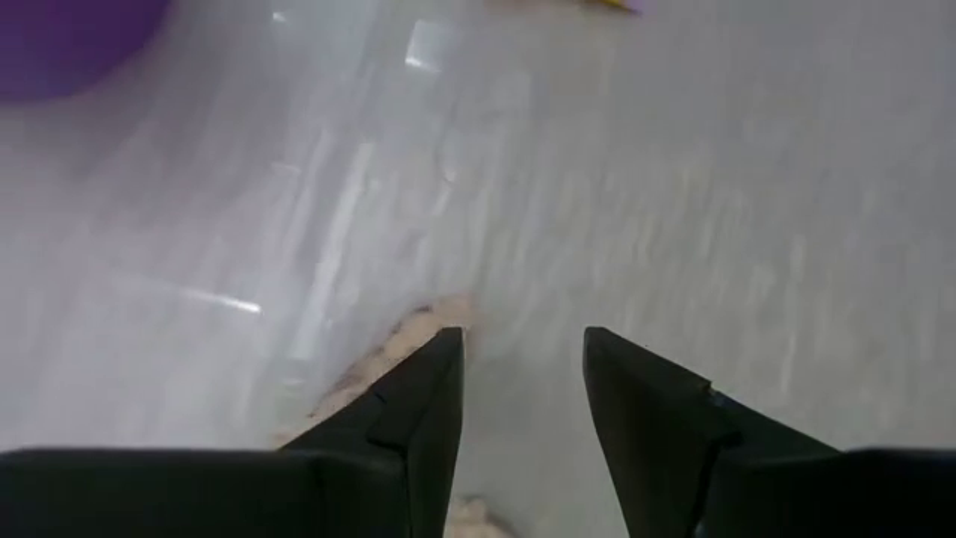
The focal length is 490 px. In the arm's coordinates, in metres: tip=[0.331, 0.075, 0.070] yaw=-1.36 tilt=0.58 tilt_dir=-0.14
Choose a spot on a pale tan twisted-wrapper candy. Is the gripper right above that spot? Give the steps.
Pale tan twisted-wrapper candy: at (392, 347)
Going straight down, the gripper lands at: (467, 361)
Offset right in the image ≈ -0.027 m
Offset up in the image ≈ 0.005 m
Image right, in the arm's axes = (cos(yaw), sin(yaw)) = (cos(-1.36), sin(-1.36)) = (0.209, -0.978)
Image up, in the arm's axes = (-sin(yaw), cos(yaw)) = (0.978, 0.209)
Move = offset right × image right + offset up × image up = -0.027 × (0.209, -0.978) + 0.005 × (0.978, 0.209) = (-0.001, 0.027) m
New position = tip + move = (0.331, 0.075) + (-0.001, 0.027) = (0.330, 0.102) m
Length of the move = √((-0.001)² + 0.027²) = 0.027 m
Lined up (within 0.02 m)? 0.027 ≥ 0.02, so no
